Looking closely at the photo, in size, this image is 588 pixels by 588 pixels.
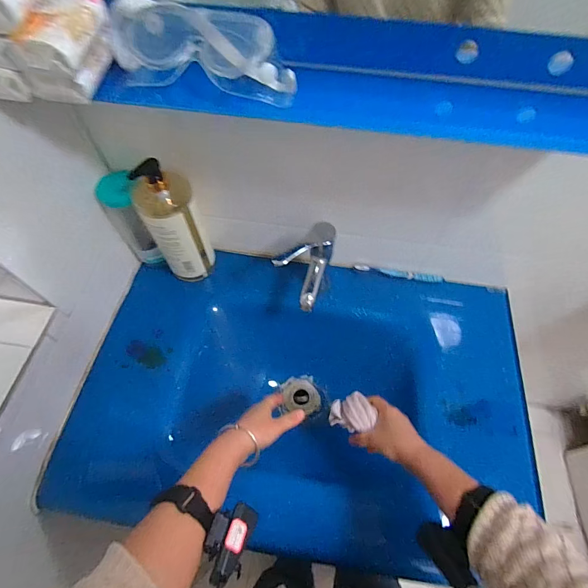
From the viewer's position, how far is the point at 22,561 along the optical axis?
52.7cm

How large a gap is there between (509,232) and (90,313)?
4.791ft

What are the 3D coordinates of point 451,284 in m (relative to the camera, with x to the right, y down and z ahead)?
(0.326, -0.020, 0.708)

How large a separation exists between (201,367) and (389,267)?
0.439 m

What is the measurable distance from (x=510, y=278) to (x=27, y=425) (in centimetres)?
159.6

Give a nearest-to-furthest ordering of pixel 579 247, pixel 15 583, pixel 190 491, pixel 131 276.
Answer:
pixel 190 491
pixel 15 583
pixel 131 276
pixel 579 247

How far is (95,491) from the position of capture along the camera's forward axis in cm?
58.7

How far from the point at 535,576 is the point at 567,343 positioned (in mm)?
1182

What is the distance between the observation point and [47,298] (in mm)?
520

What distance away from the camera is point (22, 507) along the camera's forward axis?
523 millimetres

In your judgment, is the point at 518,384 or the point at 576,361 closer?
the point at 518,384

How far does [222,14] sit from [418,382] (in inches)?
24.81

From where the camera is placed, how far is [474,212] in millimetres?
622

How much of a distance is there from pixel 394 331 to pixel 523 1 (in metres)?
1.730

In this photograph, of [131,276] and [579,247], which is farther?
[579,247]

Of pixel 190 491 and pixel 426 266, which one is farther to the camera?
pixel 426 266

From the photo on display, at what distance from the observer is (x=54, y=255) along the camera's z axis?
53.3 cm

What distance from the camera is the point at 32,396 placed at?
512 mm

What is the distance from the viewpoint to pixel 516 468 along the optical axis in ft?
1.858

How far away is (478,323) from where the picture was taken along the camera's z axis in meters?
0.681

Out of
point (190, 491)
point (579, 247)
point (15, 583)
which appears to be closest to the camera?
point (190, 491)

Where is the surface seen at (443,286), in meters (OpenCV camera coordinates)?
(0.313, -0.016, 0.713)

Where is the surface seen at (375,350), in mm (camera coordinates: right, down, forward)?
(170, 117, 715)
